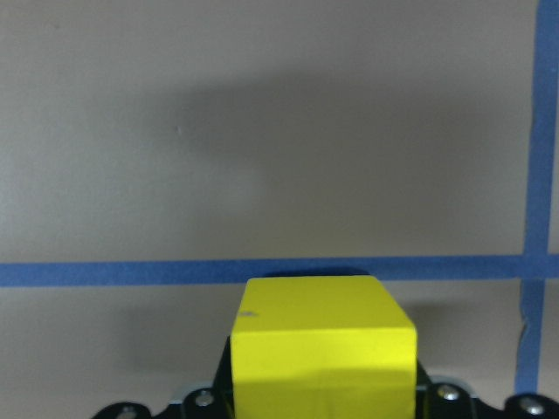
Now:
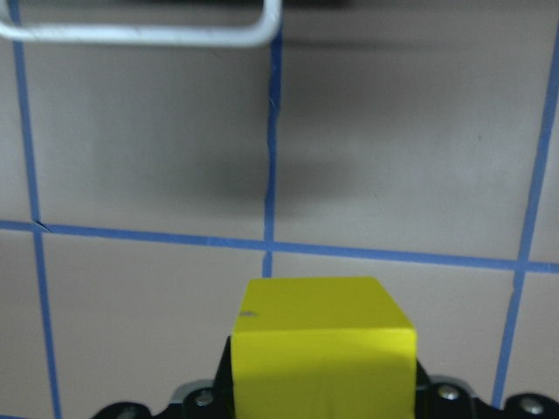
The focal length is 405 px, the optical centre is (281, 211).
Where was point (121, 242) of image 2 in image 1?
out of view
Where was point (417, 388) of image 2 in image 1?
on the gripper
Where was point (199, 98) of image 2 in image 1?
out of view
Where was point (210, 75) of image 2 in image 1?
out of view
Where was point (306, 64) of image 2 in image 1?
out of view
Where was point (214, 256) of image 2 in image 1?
out of view
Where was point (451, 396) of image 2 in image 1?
on the gripper
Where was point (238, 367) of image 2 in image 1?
moved
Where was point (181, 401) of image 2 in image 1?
on the gripper
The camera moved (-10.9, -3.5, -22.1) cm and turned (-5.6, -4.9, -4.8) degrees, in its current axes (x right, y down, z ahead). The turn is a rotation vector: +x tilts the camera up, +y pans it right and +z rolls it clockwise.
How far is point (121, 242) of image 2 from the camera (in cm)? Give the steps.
In image 1: out of view, so can't triangulate
Depth by eye ≈ 41.2 cm
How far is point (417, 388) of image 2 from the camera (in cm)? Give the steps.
In image 1: it moves with the camera, so can't triangulate
Depth by eye ≈ 11.2 cm
